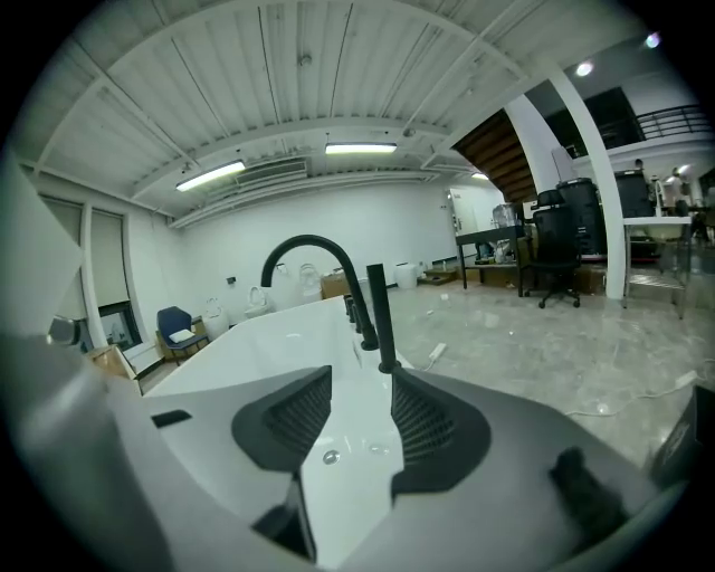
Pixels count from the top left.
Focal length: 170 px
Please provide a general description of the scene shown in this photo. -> The photo shows a spacious indoor room with white walls, a ribbed white ceiling and a glossy floor, viewed through a wide-angle lens. A white tub with black fixtures stands in front of the gripper, and several white bathroom fixtures are placed near the far wall. Chairs, a dark table and other furnishings are visible around the sides of the room.
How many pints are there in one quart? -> Two pints.
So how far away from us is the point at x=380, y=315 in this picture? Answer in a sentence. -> Relative to the camera, the point at x=380, y=315 sits at a depth of 0.27 m.
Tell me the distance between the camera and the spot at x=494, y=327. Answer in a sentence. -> The camera is separated from the spot at x=494, y=327 by 1.30 m.
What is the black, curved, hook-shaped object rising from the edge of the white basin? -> It is a faucet spout.
